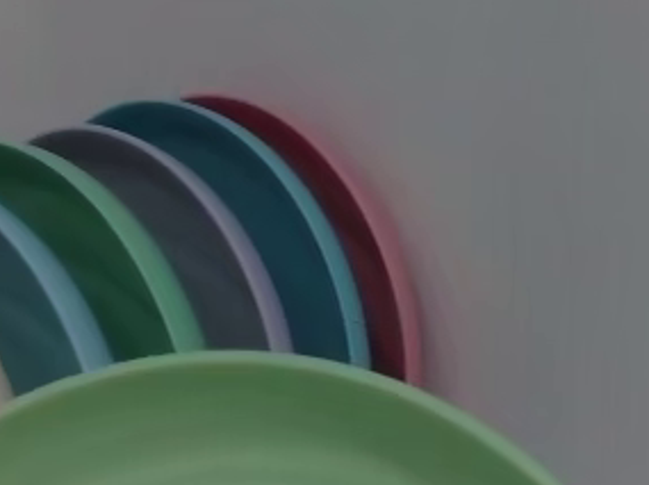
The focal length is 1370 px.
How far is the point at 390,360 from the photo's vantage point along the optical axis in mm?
496

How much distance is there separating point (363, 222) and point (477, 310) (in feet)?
0.172

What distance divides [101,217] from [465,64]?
13.5cm

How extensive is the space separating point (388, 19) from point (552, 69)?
68 mm

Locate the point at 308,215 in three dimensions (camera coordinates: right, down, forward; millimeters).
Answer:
(-6, -10, 479)

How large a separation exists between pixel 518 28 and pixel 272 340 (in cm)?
13.2

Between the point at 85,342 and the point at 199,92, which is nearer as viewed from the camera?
the point at 85,342

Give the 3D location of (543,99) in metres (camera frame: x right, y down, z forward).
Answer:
(0.073, -0.048, 0.456)

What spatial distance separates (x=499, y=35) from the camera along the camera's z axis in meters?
0.461

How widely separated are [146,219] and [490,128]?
0.121 metres

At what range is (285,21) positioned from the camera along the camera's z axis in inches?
20.44

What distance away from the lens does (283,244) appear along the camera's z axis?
18.79 inches

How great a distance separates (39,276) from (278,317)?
85 millimetres

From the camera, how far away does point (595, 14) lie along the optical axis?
0.436 m

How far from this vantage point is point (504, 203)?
0.478m

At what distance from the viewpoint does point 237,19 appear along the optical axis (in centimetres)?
53.5

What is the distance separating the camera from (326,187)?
50.4 cm

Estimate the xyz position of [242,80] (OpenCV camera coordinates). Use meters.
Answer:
(-0.032, -0.063, 0.542)

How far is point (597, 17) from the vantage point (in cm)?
43.6
